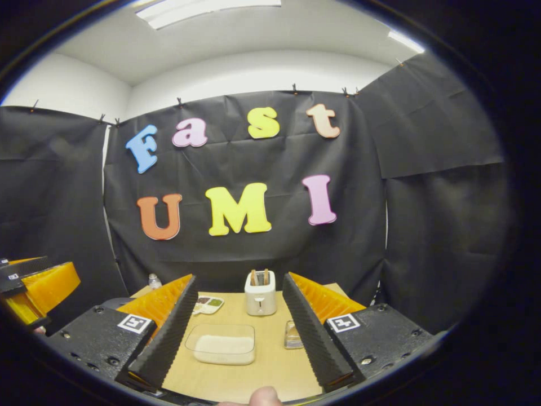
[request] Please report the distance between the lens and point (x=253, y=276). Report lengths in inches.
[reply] 27.7 inches.
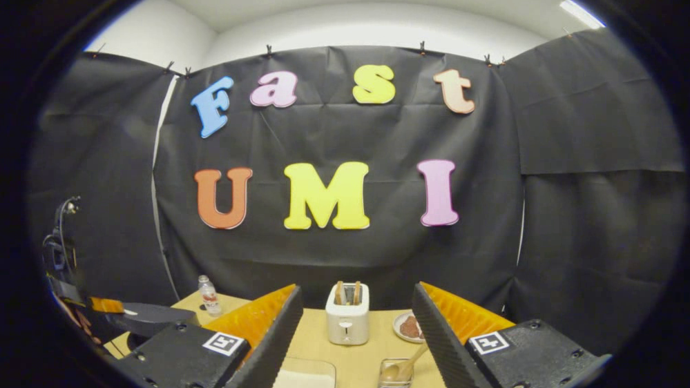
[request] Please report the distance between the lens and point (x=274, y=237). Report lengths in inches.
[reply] 34.6 inches.
